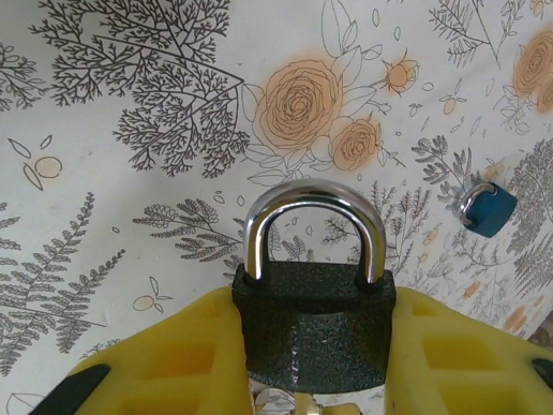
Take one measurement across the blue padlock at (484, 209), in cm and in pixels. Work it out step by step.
Actual span ≈ 3.7 cm
Edge pixels: (468, 229), (503, 188)
Span in pixels = sqrt((503 - 468)^2 + (229 - 188)^2) = 54 px
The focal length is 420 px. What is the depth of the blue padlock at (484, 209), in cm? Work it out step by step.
Depth = focal length * actual span / span in pixels = 420 * 3.7 / 54 = 28.8 cm
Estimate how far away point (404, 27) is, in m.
0.18
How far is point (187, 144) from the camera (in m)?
0.15
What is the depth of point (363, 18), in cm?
16.8
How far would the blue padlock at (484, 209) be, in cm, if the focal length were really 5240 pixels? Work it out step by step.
Depth = focal length * actual span / span in pixels = 5240 * 3.7 / 54 = 359.0 cm
